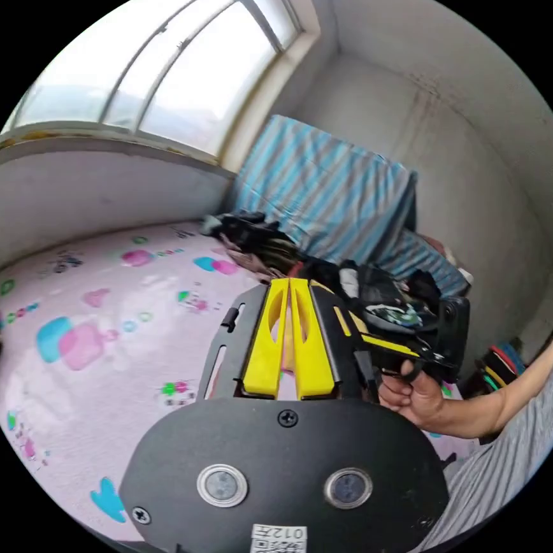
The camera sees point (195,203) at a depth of 50 in.
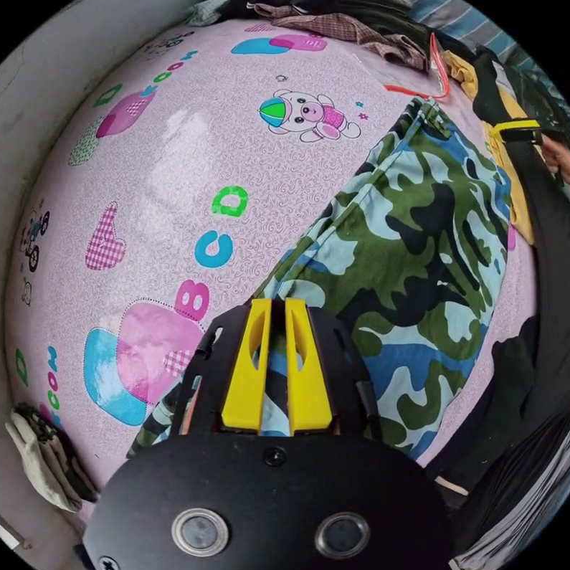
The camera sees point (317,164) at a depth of 10 in.
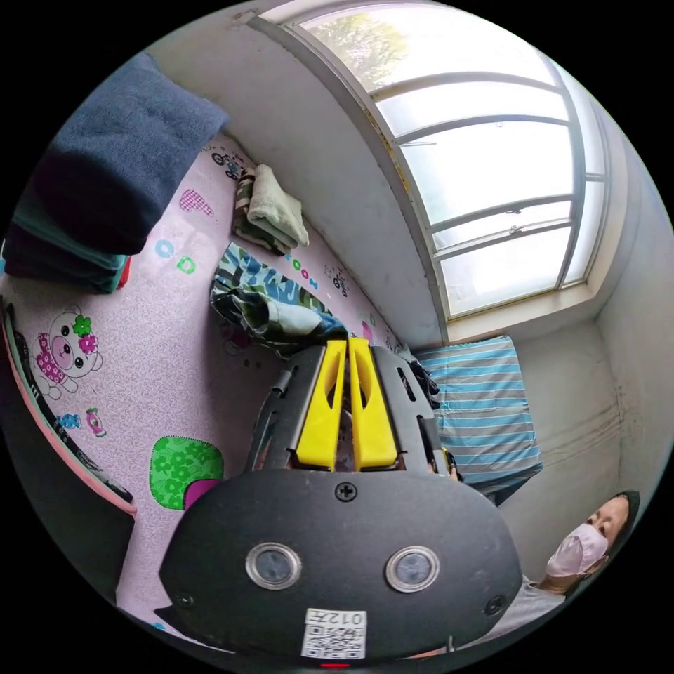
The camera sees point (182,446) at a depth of 10 in.
